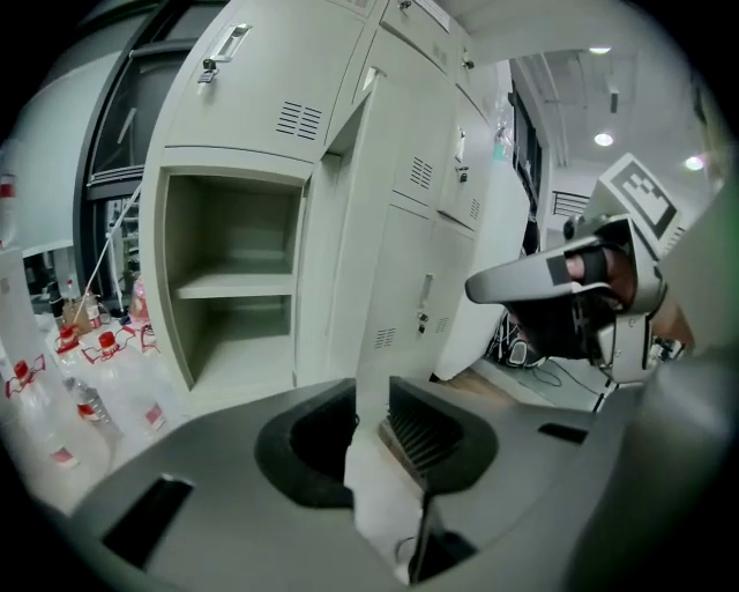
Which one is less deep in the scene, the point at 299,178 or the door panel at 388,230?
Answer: The point at 299,178
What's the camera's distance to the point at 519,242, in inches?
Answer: ~31.3 inches
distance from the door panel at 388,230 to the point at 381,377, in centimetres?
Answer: ~47.3 centimetres
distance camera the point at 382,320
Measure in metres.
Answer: ~0.475 metres
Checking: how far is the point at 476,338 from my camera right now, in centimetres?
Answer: ~82.3 centimetres
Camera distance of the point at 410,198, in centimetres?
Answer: ~38.0 centimetres
